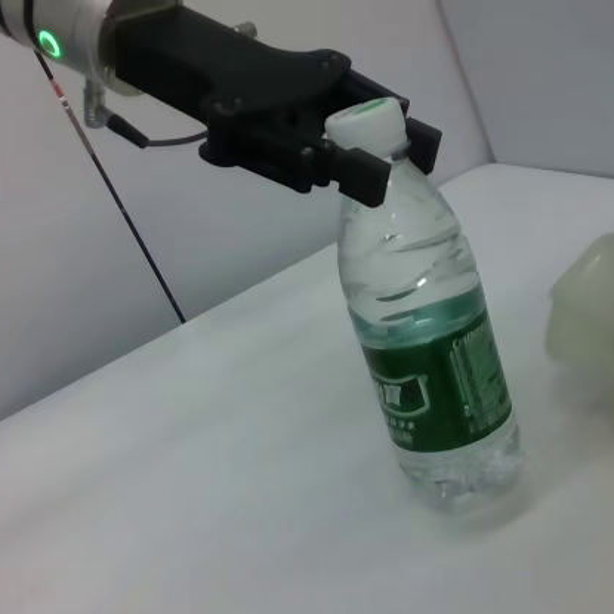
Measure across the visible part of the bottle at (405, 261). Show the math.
Physical span ≈ 18.6 cm
Edges: (362, 103), (469, 496)
Span in the image = √((469 − 362)² + (496 − 103)²) = 407 px
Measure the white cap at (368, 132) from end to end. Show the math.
Physical span ≈ 3.0 cm
Edges: (336, 143), (405, 120)
Span in the image = √((405 − 336)² + (143 − 120)²) = 73 px
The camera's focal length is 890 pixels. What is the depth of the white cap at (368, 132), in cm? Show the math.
Depth = focal length × physical span / span in the image = 890 × 3.0 / 73 = 36.6 cm
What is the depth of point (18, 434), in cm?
76.0
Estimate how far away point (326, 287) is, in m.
0.78
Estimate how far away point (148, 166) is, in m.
0.83
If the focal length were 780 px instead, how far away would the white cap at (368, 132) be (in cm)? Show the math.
Depth = focal length × physical span / span in the image = 780 × 3.0 / 73 = 32.1 cm
